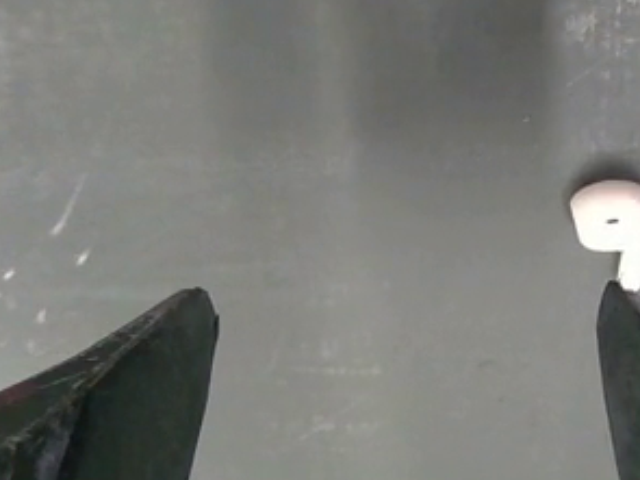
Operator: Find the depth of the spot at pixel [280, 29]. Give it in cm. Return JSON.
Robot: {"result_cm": 16.6}
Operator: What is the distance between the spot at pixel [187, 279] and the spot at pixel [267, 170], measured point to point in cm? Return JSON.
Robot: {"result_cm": 3.7}
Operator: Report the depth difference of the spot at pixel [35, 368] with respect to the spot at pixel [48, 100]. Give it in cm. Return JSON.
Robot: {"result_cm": 4.6}
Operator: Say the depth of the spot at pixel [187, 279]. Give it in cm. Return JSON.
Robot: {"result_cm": 20.5}
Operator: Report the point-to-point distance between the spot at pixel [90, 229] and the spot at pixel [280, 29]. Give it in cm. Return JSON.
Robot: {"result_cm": 6.7}
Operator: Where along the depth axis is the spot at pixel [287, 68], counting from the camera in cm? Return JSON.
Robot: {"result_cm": 17.1}
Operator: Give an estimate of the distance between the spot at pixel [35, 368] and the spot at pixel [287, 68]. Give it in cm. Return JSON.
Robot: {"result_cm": 10.8}
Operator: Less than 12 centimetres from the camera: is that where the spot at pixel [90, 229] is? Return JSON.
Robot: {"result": false}
